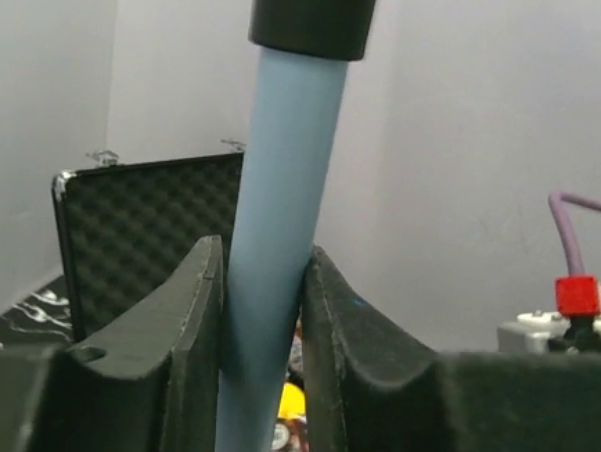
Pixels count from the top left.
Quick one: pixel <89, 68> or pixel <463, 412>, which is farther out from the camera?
pixel <89, 68>
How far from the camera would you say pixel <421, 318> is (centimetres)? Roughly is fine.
74
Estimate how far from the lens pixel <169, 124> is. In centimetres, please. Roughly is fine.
75
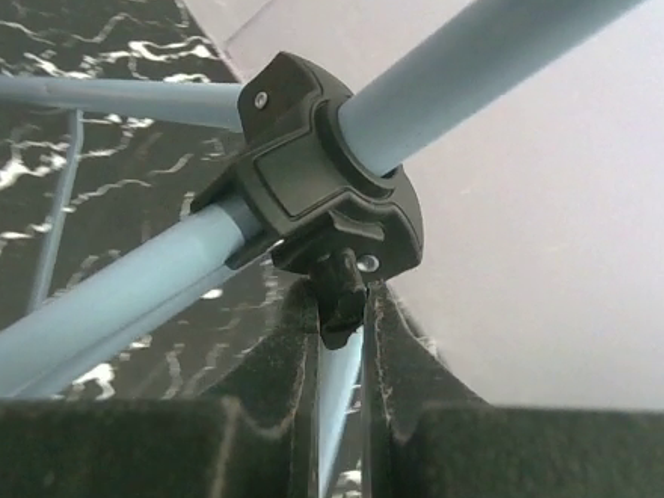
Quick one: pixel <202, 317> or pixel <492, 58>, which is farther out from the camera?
pixel <202, 317>
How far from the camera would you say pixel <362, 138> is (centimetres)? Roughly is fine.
13
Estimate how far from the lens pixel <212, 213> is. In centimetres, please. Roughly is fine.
13
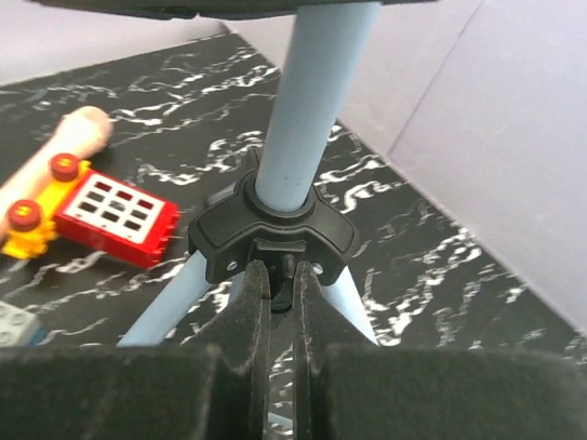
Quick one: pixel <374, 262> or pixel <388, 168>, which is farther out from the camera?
pixel <388, 168>
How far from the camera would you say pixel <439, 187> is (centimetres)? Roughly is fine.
56
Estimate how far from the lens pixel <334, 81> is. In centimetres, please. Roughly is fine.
11
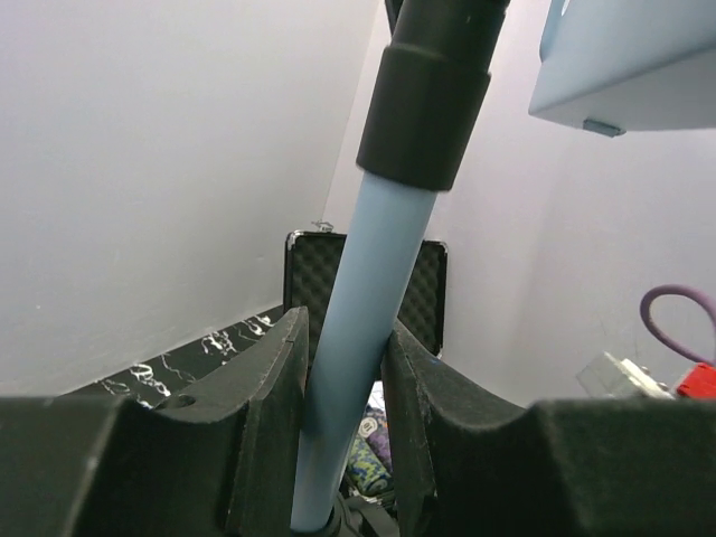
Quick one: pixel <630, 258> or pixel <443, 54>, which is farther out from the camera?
pixel <630, 258>
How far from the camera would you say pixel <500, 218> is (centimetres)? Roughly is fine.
71
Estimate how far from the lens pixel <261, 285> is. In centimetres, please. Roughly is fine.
82
